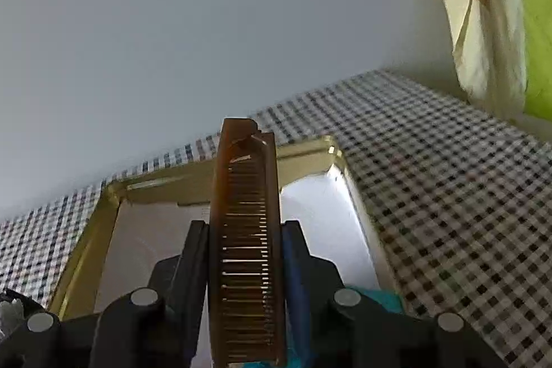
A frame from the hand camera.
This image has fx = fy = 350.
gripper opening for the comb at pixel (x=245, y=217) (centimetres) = 2.3
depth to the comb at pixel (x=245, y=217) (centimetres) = 11.9
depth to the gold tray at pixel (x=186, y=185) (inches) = 11.1
